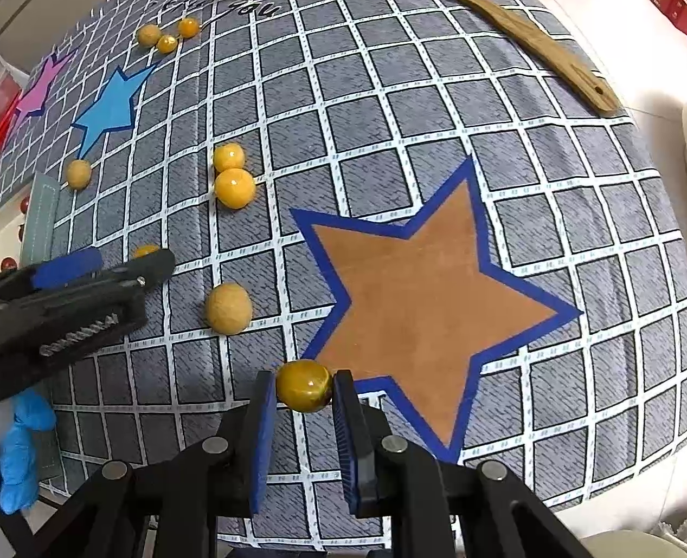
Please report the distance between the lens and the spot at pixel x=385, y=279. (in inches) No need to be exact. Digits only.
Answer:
7
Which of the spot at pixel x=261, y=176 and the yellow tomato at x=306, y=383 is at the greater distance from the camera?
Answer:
spot at pixel x=261, y=176
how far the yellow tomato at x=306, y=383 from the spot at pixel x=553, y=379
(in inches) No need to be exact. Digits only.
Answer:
5
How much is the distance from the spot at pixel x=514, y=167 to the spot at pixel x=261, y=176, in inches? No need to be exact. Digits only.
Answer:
6
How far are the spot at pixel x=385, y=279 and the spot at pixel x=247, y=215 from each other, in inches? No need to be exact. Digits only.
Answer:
3
